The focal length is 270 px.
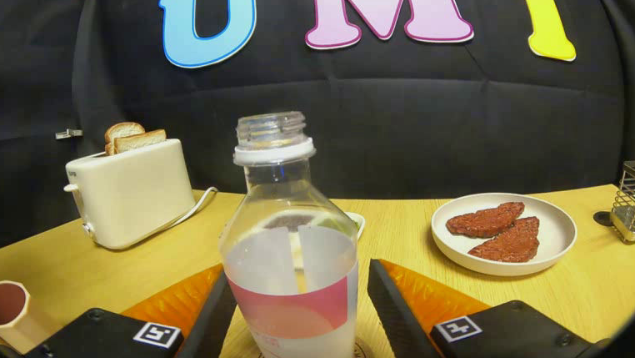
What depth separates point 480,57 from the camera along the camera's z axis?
0.400 meters

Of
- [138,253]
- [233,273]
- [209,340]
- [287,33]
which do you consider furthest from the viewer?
[287,33]

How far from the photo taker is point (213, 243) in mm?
375

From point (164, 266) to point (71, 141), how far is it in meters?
0.838

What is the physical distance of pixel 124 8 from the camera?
56.3cm

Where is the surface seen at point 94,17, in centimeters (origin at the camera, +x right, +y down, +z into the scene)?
(-86.5, -69.2, 59.6)

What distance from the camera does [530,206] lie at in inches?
12.51

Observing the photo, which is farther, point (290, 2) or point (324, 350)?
point (290, 2)

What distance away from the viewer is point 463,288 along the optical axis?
23.3 centimetres

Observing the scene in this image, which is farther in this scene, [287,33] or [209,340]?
[287,33]

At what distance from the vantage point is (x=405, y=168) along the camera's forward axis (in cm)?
51.1

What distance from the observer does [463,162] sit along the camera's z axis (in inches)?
18.72

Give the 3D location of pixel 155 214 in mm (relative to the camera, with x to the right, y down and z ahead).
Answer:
(-265, 74, 392)

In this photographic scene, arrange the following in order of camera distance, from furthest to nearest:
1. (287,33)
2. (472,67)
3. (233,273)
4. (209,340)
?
(287,33) → (472,67) → (233,273) → (209,340)

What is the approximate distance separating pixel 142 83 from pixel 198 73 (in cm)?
23.0

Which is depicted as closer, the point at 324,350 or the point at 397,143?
the point at 324,350

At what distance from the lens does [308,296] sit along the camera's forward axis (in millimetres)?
103

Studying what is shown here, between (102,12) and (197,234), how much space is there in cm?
105.3

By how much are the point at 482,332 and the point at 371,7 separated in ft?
1.840

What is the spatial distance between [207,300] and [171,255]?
0.935ft

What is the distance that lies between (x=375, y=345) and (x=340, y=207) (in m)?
0.332

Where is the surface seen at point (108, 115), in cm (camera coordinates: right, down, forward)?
(-70.6, -22.9, 70.4)

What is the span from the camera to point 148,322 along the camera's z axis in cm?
7.2
